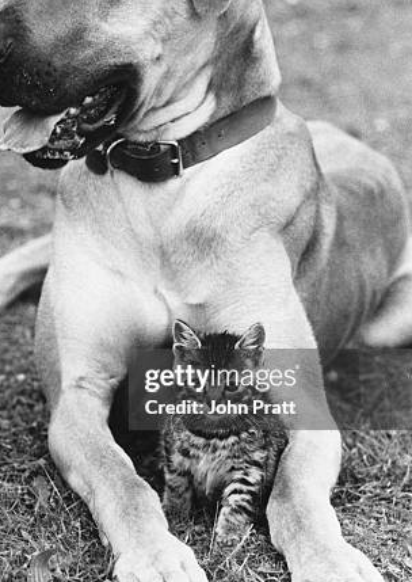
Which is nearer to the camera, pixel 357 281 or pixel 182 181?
pixel 182 181

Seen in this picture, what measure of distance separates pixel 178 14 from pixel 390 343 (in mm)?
1976

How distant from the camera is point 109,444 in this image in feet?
11.7

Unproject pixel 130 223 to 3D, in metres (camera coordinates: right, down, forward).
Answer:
(-0.24, -0.21, 3.81)

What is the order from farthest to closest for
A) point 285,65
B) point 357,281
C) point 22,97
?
point 285,65, point 357,281, point 22,97

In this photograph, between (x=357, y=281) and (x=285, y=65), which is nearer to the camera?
(x=357, y=281)

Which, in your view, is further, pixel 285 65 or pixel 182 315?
pixel 285 65

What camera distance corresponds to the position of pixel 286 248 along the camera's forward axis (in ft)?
12.9

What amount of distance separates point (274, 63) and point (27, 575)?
1.77 m

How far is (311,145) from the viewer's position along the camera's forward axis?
4.13 metres

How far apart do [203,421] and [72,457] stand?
0.42 meters

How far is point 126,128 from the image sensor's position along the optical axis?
3705 mm

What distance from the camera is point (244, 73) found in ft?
12.4

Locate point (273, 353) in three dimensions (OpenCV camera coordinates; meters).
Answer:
(0.20, 0.19, 3.72)

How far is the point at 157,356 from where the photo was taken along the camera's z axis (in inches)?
152

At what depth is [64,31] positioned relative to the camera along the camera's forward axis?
3381 millimetres

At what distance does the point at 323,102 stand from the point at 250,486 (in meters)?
5.29

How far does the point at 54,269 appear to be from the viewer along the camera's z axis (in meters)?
3.97

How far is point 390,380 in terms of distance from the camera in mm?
4721

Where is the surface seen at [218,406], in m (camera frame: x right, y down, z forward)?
(0.04, 0.33, 3.45)

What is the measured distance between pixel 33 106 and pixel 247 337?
2.96ft

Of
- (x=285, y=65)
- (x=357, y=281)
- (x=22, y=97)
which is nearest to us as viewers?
(x=22, y=97)

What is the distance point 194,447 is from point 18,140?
1.02 m
